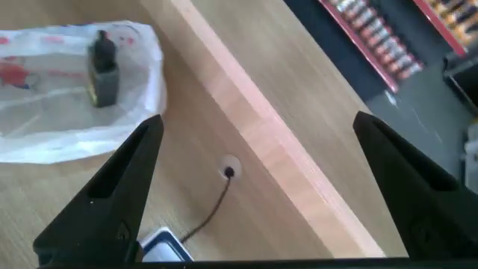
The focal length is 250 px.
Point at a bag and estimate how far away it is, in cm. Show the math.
Position in the image: (33, 101)
Endpoints: (75, 25), (85, 157)
Apparent size = sqrt((85 - 75)^2 + (157 - 25)^2) = 132 px
Real size: about 20.5 cm
Distance = focal length * real size / apparent size = 250 * 20.5 / 132 = 38.8 cm
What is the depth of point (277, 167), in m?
0.564
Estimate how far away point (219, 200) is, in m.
0.494
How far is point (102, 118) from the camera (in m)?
0.433
